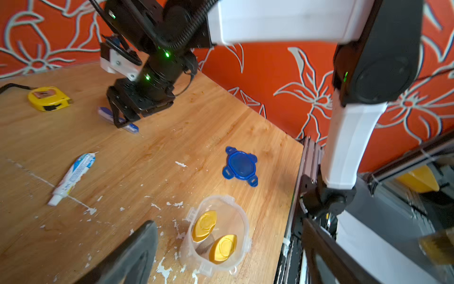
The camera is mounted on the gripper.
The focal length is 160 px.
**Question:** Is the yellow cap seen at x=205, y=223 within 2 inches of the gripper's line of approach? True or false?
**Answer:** false

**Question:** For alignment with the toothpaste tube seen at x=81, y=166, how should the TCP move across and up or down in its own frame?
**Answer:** left by 10.9 inches, then down by 3.6 inches

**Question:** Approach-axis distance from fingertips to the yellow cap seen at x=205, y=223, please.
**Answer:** 3.1 inches

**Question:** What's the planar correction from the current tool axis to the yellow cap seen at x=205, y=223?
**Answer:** left by 1.3 inches, then down by 4.1 inches

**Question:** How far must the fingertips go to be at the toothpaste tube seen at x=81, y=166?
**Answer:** 13.5 inches

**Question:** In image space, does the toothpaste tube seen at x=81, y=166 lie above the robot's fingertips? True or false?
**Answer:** true

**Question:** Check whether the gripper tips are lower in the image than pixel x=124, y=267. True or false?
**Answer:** false

